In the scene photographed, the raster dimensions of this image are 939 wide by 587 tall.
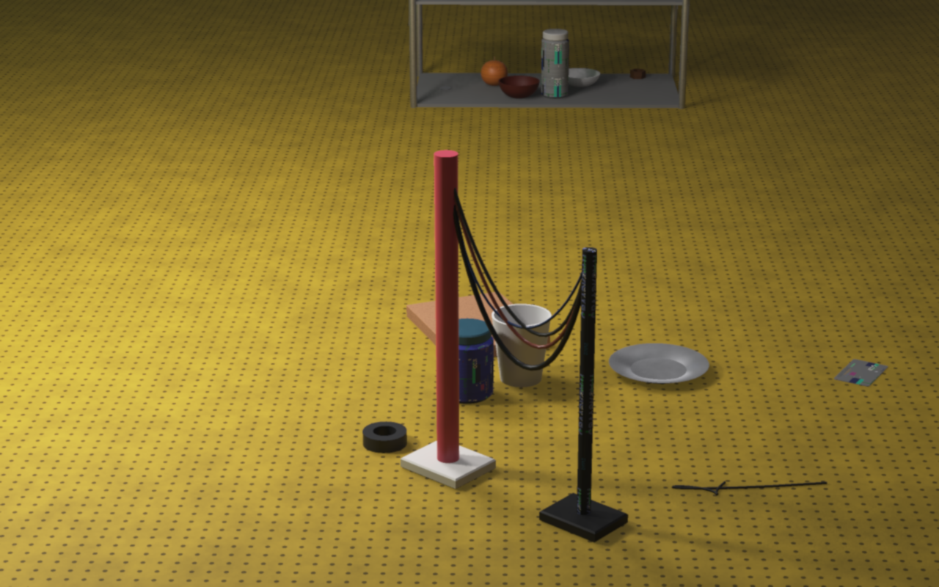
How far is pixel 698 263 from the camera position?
3.15 meters

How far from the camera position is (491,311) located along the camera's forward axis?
2.89 meters

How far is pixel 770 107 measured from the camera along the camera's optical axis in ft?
13.38

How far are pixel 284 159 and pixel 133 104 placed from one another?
564 mm

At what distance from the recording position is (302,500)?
234.6cm

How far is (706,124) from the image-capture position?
395.3 cm

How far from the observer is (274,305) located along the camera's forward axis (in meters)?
2.97

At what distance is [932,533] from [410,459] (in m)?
0.67

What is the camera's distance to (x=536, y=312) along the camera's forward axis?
2695 millimetres

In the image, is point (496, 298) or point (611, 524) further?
point (496, 298)

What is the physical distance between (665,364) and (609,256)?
481 millimetres

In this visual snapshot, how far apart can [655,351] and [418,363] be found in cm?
35.7

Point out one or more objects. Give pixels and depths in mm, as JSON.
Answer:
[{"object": "plate", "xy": [659, 363], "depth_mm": 2740}]

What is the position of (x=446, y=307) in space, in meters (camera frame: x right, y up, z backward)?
(-0.029, -0.017, -2.329)

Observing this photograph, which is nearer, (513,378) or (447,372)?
(447,372)

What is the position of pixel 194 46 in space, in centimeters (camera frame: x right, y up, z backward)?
(-69.2, 62.0, -462.1)

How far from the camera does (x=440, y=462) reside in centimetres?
241.1

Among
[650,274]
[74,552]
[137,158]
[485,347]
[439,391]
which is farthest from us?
[137,158]
